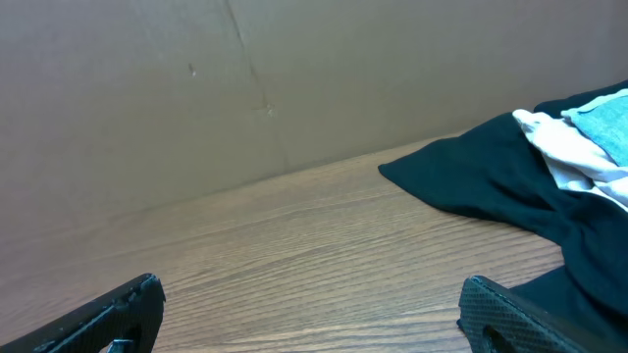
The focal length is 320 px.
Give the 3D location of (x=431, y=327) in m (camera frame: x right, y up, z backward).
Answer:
(0.103, -0.131, -0.270)

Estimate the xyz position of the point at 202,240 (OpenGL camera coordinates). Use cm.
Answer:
(-17.5, -10.6, -51.4)

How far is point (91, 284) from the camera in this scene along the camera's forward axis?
1.607ft

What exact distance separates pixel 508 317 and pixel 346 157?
57.7cm

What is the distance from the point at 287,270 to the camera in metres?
0.391

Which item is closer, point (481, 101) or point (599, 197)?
point (599, 197)

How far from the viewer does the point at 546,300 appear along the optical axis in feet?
0.840

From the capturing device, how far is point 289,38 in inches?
21.12

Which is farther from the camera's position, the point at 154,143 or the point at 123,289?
the point at 154,143

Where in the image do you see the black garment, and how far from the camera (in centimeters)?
(482, 176), 42.8 centimeters

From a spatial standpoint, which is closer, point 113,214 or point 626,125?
point 626,125

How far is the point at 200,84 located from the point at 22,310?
451mm

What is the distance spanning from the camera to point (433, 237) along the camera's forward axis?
0.366 m

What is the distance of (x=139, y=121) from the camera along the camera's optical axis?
603 mm

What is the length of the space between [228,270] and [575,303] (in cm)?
36.5

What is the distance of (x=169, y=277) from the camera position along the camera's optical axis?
448 millimetres

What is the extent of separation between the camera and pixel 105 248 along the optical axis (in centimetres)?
58.9

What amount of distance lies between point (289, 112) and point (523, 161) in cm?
38.2
